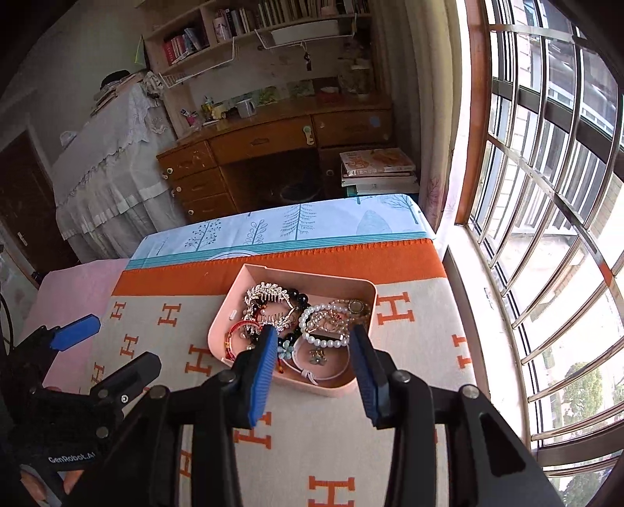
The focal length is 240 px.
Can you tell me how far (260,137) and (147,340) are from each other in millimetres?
922

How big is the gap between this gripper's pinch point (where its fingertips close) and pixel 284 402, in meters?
0.156

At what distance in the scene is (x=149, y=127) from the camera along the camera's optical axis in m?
0.941

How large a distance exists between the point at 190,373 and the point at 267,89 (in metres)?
1.520

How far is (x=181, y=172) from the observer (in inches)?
40.98

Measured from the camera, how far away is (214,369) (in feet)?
0.886

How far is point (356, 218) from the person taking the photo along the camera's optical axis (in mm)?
411

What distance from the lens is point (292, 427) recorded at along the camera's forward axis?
0.213 meters

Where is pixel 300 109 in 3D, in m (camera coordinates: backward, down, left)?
(-0.883, -0.706, 0.053)

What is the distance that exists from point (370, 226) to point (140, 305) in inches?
18.00

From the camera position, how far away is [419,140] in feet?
2.301

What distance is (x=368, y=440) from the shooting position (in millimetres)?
190

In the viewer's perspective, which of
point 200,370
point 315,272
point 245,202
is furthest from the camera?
point 245,202

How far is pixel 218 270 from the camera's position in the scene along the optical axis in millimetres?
387

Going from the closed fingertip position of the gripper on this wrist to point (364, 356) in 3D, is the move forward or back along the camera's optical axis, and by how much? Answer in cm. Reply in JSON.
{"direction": "back", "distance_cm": 3.9}

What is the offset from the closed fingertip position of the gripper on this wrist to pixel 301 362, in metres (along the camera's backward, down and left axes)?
(-0.128, 0.070, 0.014)

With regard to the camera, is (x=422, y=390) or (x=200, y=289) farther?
(x=200, y=289)

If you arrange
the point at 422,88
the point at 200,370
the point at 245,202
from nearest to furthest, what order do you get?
the point at 200,370 → the point at 422,88 → the point at 245,202

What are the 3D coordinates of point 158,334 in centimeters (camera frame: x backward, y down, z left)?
(-32.0, 10.8, 25.3)

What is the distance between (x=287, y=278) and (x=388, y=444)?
0.758 feet

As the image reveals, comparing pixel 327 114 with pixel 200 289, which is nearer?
pixel 200 289

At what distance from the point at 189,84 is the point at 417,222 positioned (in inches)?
64.84

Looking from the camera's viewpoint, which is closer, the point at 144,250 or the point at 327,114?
the point at 144,250

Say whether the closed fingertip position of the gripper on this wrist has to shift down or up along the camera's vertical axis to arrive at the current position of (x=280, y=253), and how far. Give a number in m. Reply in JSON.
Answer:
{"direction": "up", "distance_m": 0.061}

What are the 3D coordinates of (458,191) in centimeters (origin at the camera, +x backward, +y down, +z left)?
(-57.6, -22.4, -42.2)

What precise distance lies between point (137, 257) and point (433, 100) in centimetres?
82.6

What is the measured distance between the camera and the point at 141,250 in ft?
1.625
